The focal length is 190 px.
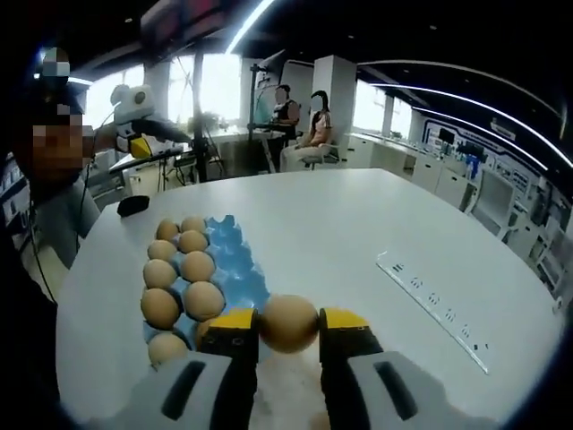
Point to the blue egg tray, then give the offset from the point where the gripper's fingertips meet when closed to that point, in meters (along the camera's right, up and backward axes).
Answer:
[235, 270], offset (-0.076, -0.006, -0.090)

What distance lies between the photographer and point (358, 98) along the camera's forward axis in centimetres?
443.8

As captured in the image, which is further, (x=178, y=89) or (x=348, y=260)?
(x=178, y=89)

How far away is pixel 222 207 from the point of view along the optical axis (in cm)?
40.1

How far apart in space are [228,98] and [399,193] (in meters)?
4.233

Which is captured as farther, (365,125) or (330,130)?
(365,125)

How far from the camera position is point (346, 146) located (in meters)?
3.229

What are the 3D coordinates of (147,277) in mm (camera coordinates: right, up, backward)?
(-155, -63, -156)

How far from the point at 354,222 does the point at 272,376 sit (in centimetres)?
33.3

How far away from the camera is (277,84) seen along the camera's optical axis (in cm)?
123.4

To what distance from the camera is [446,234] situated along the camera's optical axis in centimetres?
36.1

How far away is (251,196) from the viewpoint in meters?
0.455

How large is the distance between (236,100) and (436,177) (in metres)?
4.106

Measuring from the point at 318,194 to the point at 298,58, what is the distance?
4863 mm

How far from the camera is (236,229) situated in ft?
0.902

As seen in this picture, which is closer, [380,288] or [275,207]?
[380,288]

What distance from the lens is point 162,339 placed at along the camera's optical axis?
10.5 cm

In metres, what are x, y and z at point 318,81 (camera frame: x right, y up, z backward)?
(0.666, 3.181, -3.426)

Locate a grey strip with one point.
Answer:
[431,310]

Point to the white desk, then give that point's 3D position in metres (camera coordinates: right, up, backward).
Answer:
[358,223], at (0.145, -0.008, -0.377)
